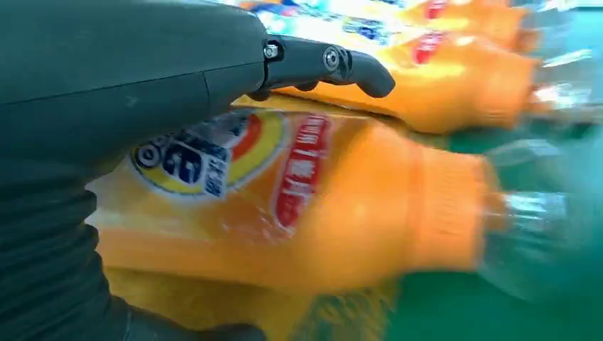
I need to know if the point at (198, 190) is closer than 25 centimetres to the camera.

Yes.

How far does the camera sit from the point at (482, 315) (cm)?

The depth is 14.5 centimetres.

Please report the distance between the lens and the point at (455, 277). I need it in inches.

6.3 inches.

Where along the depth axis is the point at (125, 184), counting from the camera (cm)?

Maybe 13.0 centimetres.

